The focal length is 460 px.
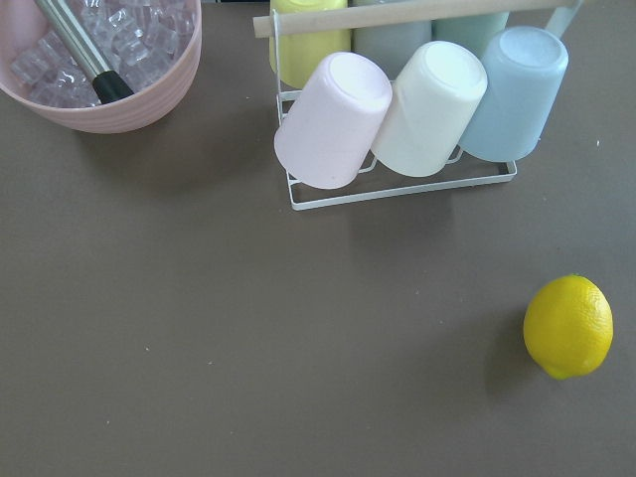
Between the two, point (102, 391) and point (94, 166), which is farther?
point (94, 166)

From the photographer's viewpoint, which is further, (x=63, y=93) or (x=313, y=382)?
(x=63, y=93)

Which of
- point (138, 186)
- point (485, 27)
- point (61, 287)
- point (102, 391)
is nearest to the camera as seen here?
point (485, 27)

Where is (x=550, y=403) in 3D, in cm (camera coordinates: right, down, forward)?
(20.1, 14.1, 40.1)

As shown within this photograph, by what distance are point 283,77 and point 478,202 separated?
0.226 metres

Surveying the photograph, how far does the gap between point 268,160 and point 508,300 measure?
27.0 centimetres

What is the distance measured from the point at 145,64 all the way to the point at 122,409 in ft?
1.050

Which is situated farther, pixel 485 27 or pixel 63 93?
pixel 63 93

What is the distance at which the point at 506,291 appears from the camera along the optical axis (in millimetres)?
434

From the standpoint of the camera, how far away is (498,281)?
43.7cm

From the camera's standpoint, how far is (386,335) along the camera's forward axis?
0.418 meters

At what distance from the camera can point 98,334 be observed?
414 millimetres

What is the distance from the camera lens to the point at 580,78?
1.698ft

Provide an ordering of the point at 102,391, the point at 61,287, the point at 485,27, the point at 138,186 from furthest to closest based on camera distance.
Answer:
the point at 138,186, the point at 61,287, the point at 102,391, the point at 485,27

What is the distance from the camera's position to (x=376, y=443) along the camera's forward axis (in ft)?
1.272

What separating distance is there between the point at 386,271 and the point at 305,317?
8.8 centimetres

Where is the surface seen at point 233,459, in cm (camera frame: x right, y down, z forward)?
(-7.1, 18.1, 38.2)

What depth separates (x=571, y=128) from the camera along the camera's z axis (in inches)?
19.53

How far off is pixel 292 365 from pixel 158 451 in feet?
0.427

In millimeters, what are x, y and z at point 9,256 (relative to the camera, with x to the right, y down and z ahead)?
(-293, 15, 436)

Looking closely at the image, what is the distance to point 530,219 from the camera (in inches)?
18.10

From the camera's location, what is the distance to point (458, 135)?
35.8 centimetres

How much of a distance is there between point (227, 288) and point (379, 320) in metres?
0.143
